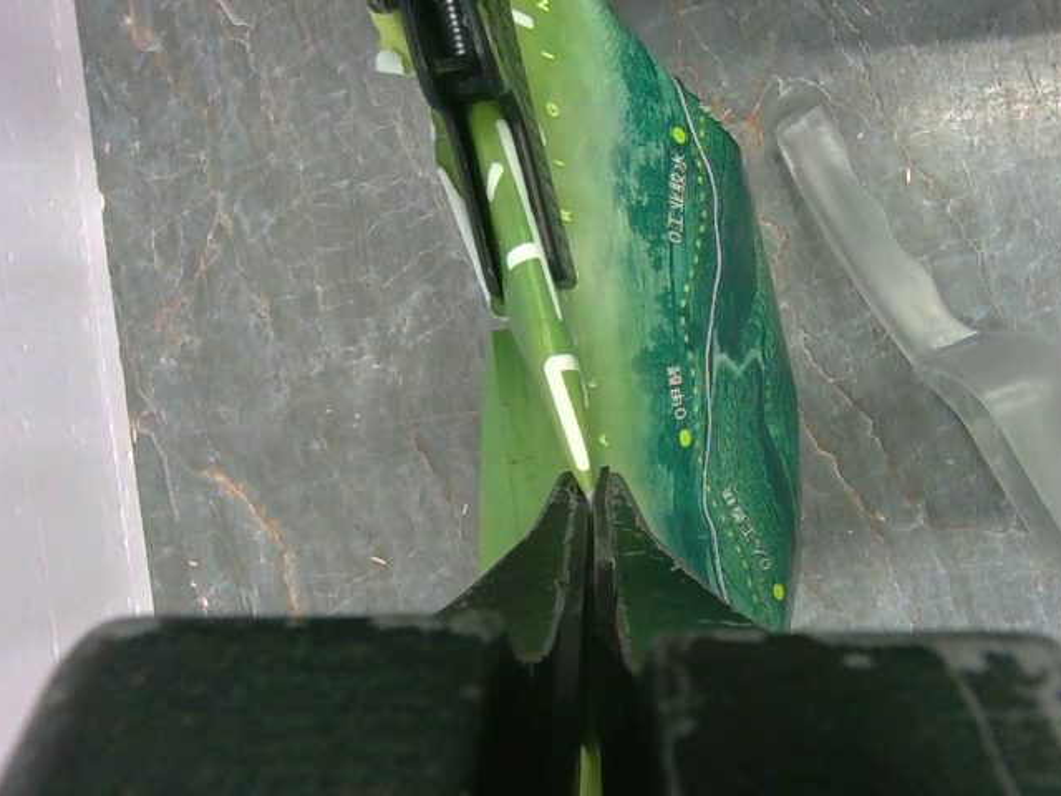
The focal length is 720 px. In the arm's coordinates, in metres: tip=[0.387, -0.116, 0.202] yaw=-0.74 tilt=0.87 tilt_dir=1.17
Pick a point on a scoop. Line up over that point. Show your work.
Scoop: pixel (1008, 380)
Going straight down, the gripper lands at: (648, 462)
Gap right in the image ≈ 0.096 m
Gap up in the image ≈ 0.017 m
Image right, in the arm's axes = (cos(yaw), sin(yaw)) = (cos(-0.74), sin(-0.74)) = (0.738, -0.674)
Image up, in the arm's axes = (-sin(yaw), cos(yaw)) = (0.674, 0.738)
Move = gap right × image right + gap up × image up = 0.096 × (0.738, -0.674) + 0.017 × (0.674, 0.738) = (0.082, -0.052) m
Target = tip + move = (0.387, -0.116) + (0.082, -0.052) = (0.469, -0.168) m
Distance to move = √(0.082² + (-0.052)²) = 0.097 m
Already lined up (within 0.02 m)? 0.097 ≥ 0.02, so no
